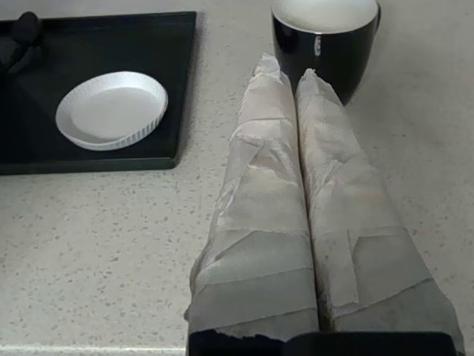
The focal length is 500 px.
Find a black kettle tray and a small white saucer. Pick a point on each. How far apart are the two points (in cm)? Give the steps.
Black kettle tray: at (4, 140), depth ≈ 42.2 cm
Small white saucer: at (110, 110), depth ≈ 44.3 cm
Offset across the image ≈ 9.0 cm
Depth offset = 44.3 - 42.2 = 2.1 cm
Total distance = sqrt(offset across the image^2 + depth offset^2) = sqrt(9.0^2 + 2.1^2) = 9.2 cm
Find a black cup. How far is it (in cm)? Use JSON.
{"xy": [325, 12], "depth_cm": 43.3}
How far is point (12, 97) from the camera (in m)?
0.47
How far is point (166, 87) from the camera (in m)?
0.47
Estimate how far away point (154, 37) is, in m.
0.54
